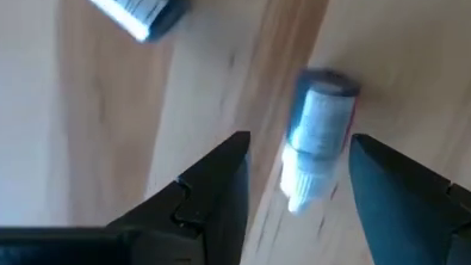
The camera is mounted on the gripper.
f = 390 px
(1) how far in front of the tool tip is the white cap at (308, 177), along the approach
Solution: 0.8 centimetres
